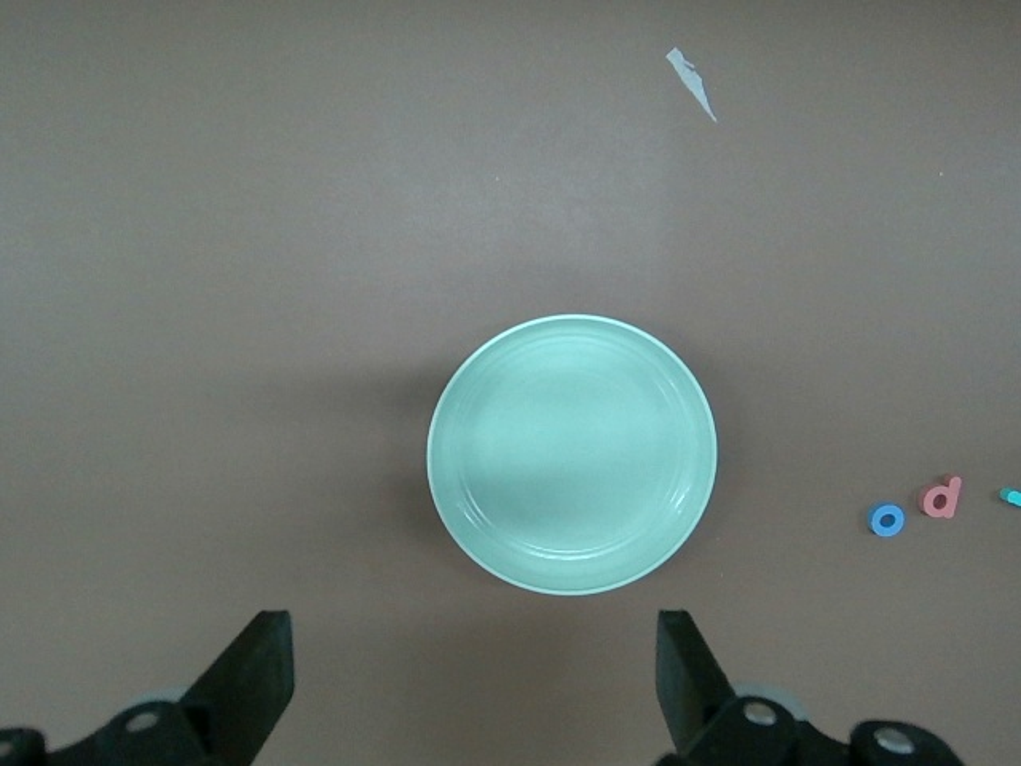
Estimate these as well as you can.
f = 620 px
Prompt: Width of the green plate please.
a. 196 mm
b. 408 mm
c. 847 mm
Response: a. 196 mm

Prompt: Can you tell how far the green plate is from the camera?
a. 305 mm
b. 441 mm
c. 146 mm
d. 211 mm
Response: b. 441 mm

